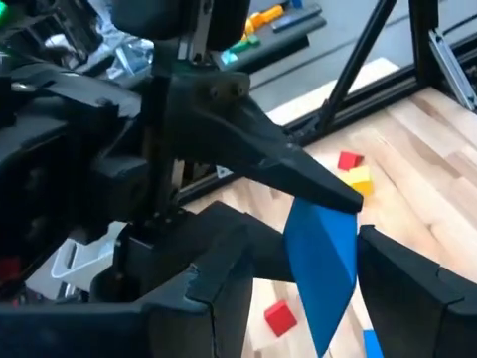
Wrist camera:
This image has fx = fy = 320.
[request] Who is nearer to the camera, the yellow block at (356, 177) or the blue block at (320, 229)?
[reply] blue block
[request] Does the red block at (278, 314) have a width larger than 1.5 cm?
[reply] yes
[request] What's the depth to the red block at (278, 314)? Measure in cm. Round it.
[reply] 40
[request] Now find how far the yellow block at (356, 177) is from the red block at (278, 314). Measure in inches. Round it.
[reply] 9
